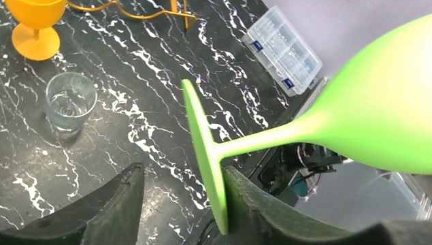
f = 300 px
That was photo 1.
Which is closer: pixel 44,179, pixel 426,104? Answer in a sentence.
Pixel 426,104 is nearer the lens.
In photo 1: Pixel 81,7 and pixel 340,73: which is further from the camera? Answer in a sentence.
Pixel 81,7 is the more distant one.
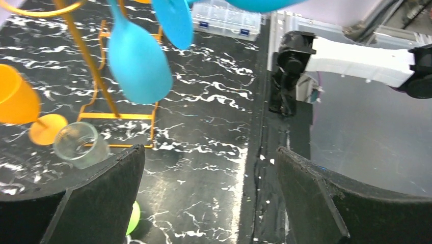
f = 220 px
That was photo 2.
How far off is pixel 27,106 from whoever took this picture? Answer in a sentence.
I'd estimate 0.370 m.
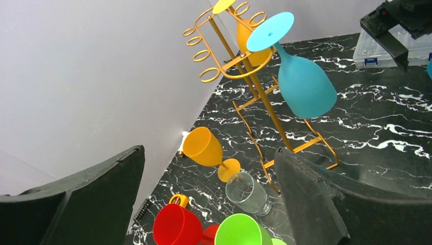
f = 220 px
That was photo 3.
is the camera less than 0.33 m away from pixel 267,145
No.
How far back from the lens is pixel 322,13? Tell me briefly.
Roughly 0.674 m.
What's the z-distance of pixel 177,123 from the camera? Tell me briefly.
0.822 m, roughly.
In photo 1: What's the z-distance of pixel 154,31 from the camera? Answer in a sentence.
It's 0.615 m away.
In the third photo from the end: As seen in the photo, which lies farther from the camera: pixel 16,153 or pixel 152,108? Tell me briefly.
Farther: pixel 152,108
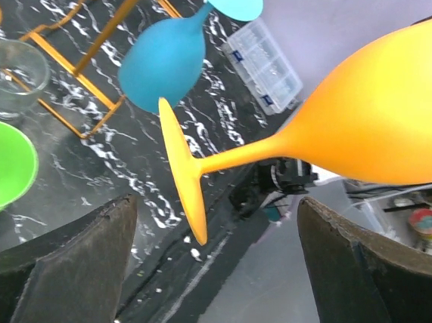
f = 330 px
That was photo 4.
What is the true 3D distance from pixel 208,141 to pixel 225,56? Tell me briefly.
~0.215 m
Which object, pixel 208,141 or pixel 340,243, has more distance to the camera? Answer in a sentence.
Pixel 208,141 is deeper.
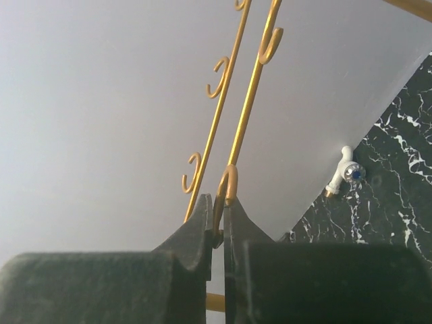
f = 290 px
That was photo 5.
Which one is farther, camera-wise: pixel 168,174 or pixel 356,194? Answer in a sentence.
Pixel 168,174 is the farther one.
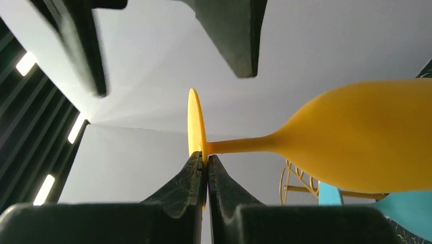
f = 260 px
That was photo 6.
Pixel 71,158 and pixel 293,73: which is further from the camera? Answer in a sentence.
Pixel 71,158, it's more distant.
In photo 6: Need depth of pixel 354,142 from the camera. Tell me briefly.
0.143 m, roughly.
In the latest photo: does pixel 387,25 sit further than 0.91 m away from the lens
No.
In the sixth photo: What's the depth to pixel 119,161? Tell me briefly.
Depth: 0.841 m.
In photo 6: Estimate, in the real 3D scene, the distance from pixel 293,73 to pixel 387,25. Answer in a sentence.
My estimate is 0.215 m.
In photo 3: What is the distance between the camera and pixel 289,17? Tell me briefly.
Close to 0.304 m.
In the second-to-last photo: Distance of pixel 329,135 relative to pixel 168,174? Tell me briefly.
Estimated: 0.341 m.
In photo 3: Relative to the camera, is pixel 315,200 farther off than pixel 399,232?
Yes.
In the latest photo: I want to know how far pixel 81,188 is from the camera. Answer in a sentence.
It's about 0.789 m away.
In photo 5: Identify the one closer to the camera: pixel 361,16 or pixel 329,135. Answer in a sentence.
Pixel 361,16 is closest.
